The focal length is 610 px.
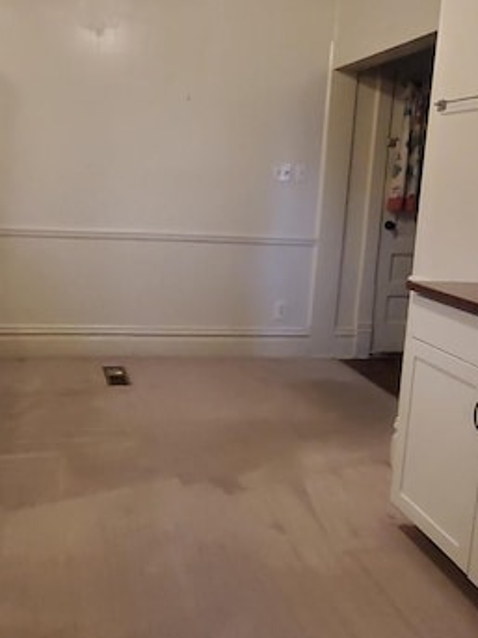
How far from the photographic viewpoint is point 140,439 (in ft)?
9.76

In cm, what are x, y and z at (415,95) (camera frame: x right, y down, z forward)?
(123, -163, 441)

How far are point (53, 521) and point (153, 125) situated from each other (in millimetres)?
2638

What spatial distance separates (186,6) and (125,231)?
1.54 metres

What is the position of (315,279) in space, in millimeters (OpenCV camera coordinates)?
(512, -322, 4494)

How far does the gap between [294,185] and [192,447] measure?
216 centimetres

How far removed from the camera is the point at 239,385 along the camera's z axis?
3855mm

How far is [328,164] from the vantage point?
431 cm

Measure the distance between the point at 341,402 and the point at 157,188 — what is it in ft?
5.90

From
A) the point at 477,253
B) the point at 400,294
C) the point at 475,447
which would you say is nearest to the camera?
the point at 475,447

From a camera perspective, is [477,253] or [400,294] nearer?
[477,253]

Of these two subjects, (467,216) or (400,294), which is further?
(400,294)

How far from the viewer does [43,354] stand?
13.3 ft

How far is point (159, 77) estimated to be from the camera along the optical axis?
12.7 feet

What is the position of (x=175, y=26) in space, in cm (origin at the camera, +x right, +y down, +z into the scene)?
(-43, -194, 382)

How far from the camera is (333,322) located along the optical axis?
462 cm

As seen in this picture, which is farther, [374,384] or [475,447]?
[374,384]

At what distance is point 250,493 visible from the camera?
8.55 ft

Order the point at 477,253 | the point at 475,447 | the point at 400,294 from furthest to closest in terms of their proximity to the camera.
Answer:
the point at 400,294 → the point at 477,253 → the point at 475,447

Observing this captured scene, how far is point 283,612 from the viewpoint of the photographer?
6.45ft

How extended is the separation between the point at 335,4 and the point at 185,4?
1.05 metres

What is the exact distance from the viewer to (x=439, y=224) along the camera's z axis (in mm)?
2583

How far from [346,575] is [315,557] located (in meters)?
0.12
